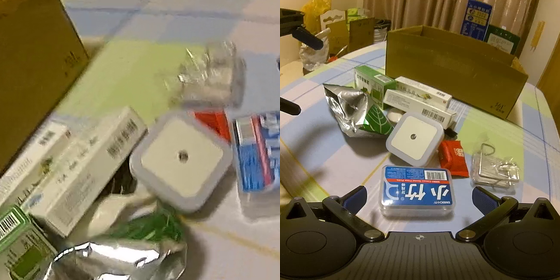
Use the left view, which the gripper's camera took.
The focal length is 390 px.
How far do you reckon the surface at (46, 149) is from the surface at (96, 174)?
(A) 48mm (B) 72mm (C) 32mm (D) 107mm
B
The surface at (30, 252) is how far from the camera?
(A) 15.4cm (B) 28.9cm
B
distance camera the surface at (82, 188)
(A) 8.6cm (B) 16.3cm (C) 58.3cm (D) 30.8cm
D
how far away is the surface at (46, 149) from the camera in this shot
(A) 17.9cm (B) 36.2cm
B
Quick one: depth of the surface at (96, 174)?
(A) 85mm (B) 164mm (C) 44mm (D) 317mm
D
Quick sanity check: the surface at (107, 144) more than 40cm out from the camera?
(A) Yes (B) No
B
